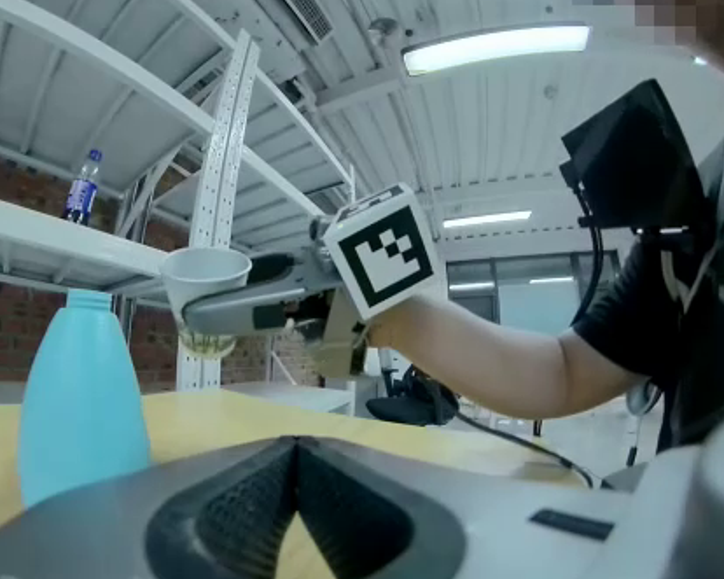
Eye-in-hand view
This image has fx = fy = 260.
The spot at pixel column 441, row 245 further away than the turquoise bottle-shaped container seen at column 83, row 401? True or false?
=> True
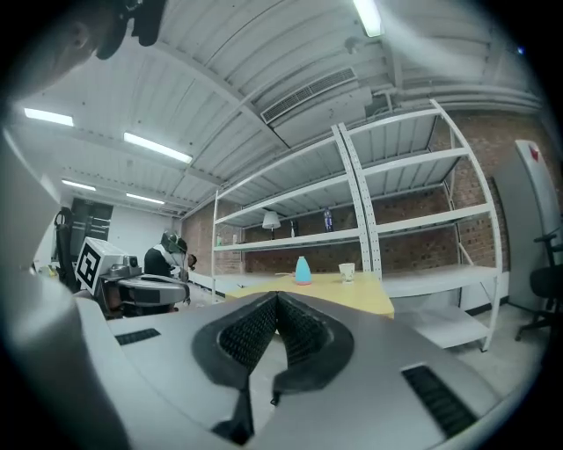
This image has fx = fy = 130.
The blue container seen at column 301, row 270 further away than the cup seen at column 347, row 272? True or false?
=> True
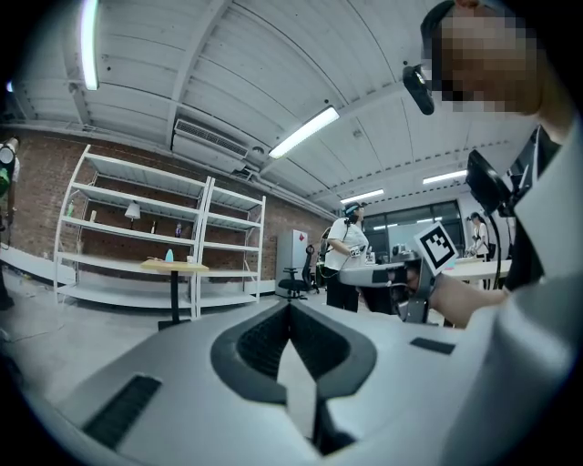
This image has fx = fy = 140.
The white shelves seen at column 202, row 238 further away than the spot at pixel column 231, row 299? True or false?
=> False
